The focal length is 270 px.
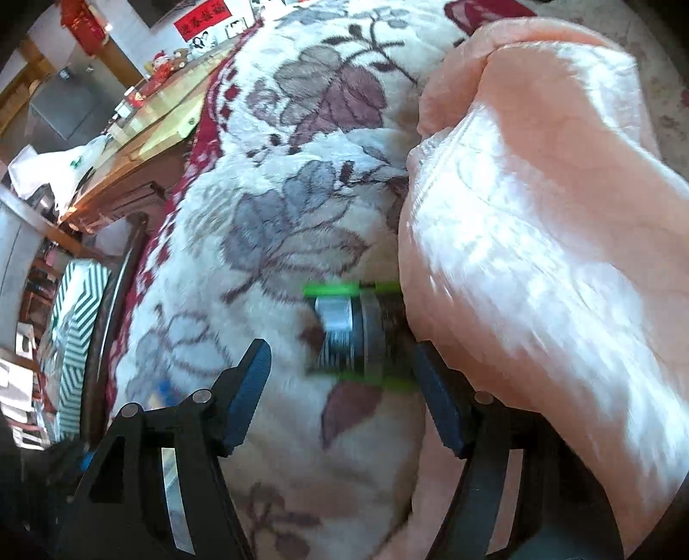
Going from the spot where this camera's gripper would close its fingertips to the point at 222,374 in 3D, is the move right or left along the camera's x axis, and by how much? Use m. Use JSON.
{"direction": "left", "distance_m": 0.044}

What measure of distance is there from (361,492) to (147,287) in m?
0.273

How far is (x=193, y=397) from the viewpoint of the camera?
2.80 inches

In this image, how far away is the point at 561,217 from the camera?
89mm

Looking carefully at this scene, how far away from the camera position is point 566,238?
85mm

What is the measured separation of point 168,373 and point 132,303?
134mm

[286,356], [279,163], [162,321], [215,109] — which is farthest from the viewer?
[215,109]

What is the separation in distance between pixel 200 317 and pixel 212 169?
20.3 cm

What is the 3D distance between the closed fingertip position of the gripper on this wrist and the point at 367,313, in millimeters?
25

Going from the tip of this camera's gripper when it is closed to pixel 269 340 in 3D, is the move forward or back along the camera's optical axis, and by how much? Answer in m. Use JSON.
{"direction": "forward", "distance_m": 0.039}

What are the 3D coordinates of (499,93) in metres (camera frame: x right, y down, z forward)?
(0.099, -0.118, 0.112)

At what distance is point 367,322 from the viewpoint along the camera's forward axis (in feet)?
0.433

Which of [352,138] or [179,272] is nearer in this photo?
[179,272]

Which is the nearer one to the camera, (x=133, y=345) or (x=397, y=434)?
(x=397, y=434)

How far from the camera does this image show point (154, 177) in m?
0.524

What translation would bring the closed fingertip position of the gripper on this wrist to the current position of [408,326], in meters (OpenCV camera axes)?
(0.033, -0.014, 0.002)

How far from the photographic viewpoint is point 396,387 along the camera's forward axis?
14.5 centimetres

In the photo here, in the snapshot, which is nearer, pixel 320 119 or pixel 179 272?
pixel 179 272

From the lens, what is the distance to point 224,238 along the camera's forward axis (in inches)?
8.44

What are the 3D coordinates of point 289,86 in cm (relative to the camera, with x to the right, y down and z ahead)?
(-6.0, -22.7, 24.3)

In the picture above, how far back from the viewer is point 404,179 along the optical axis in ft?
0.648

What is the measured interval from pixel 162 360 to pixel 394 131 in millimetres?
308

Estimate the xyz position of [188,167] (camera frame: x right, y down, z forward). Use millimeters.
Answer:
(-227, -171, 321)

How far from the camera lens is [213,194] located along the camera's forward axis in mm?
247

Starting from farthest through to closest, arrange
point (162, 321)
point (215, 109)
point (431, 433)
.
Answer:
point (215, 109), point (162, 321), point (431, 433)

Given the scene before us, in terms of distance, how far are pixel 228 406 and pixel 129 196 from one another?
2.921 feet

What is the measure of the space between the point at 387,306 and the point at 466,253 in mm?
66
